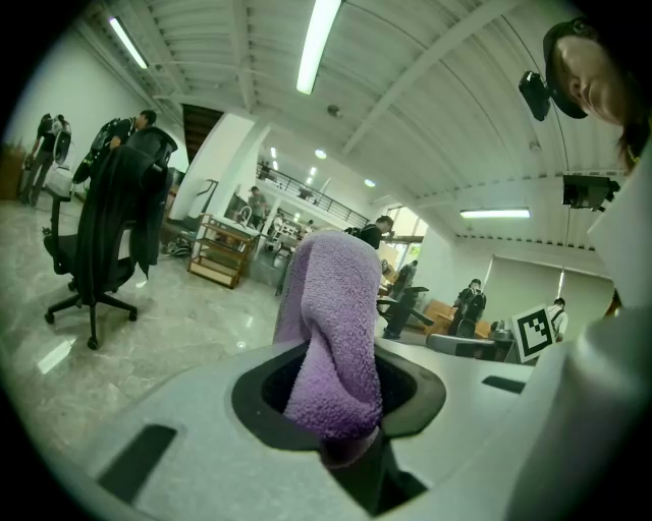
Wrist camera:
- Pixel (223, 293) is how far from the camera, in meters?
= 1.62
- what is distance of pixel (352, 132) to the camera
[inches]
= 81
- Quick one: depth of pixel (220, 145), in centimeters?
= 224
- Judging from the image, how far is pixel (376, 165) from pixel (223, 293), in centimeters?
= 333
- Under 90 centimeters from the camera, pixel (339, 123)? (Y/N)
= N.
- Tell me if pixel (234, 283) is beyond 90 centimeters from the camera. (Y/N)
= Y.
